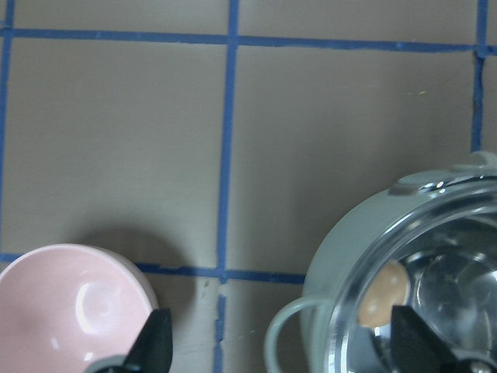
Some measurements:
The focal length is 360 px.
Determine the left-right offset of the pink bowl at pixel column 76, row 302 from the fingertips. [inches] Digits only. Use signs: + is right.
-7.4
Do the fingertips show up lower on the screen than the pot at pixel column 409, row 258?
yes
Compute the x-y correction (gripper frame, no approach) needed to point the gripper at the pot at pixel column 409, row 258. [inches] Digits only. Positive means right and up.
(5.0, -0.8)
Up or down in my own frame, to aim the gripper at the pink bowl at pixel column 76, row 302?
down
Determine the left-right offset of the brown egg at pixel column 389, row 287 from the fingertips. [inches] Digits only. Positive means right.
3.9
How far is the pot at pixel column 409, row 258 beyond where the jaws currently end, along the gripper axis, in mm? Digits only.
154
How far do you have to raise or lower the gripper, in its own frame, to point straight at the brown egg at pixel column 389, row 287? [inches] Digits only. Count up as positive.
-1.4
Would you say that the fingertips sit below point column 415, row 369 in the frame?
no
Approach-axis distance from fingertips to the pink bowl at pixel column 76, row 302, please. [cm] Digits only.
19.6
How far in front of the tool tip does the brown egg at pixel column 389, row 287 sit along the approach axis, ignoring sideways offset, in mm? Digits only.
123
